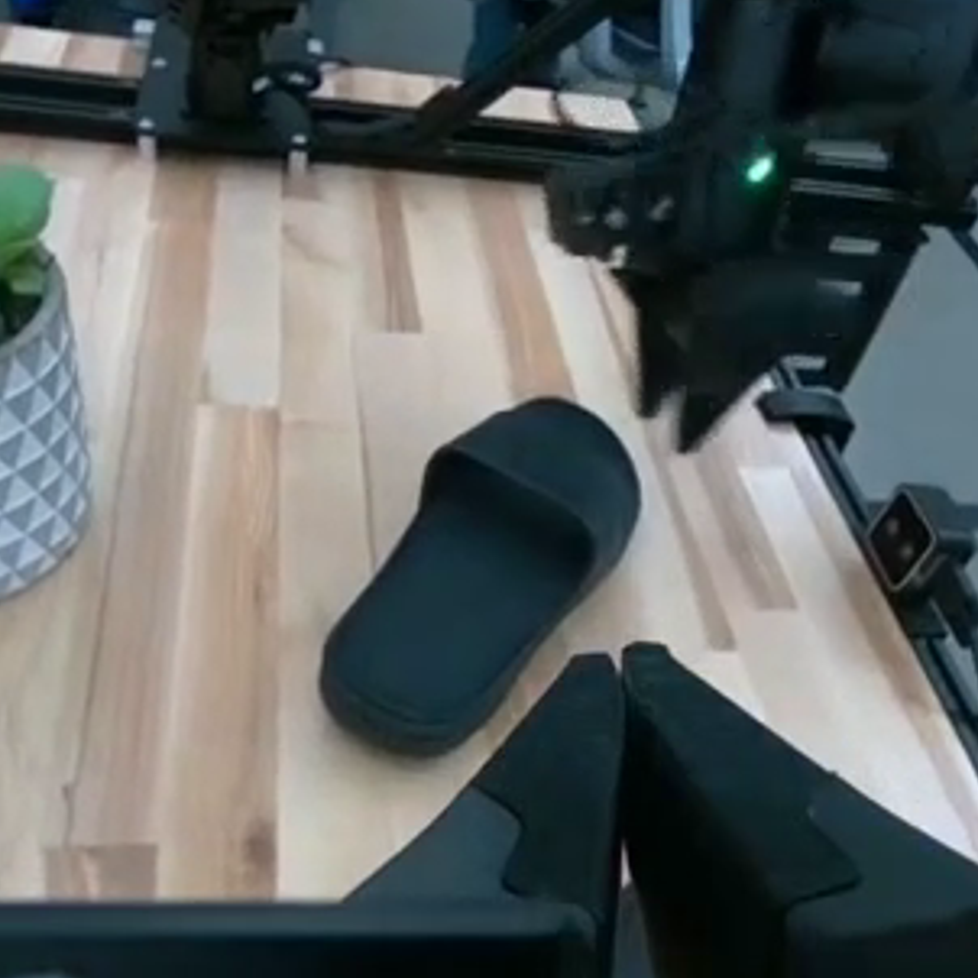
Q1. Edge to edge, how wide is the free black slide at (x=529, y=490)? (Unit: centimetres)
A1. 8.3 centimetres

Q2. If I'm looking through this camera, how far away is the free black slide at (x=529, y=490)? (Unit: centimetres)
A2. 48.3 centimetres

